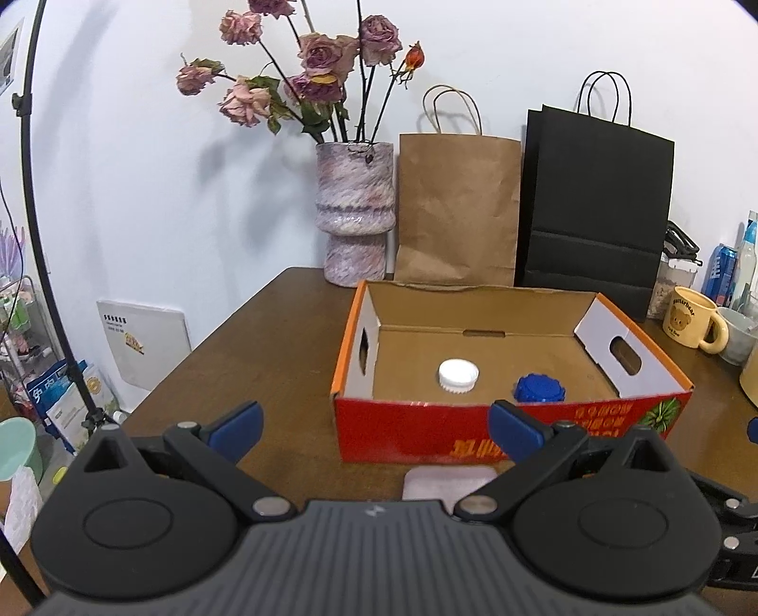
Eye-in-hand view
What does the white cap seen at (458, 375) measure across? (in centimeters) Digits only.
4.3
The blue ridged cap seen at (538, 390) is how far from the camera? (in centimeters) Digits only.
32.5
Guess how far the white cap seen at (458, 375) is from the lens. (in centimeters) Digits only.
35.4
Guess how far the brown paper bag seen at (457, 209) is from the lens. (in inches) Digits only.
21.8
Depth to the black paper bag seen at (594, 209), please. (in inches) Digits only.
18.2
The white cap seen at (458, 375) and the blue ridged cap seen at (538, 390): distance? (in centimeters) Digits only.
8.6
